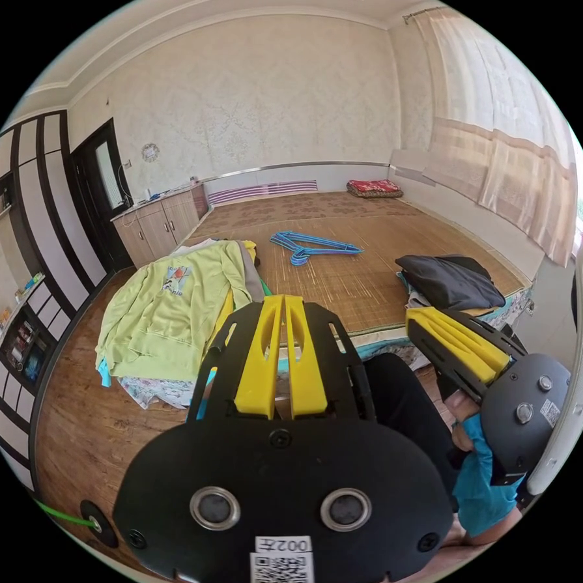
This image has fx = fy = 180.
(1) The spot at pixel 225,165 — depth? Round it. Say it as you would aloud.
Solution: one hundred sixty-six centimetres
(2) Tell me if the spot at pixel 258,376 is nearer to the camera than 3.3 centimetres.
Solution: no
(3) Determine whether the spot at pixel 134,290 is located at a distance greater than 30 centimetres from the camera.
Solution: yes
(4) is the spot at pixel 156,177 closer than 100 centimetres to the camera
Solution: no
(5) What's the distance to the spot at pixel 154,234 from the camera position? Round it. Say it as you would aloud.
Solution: one hundred sixty-two centimetres
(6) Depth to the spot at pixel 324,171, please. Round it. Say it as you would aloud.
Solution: one hundred eighty-one centimetres
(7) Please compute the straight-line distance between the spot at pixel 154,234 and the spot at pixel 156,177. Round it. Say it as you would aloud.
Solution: seventy-three centimetres
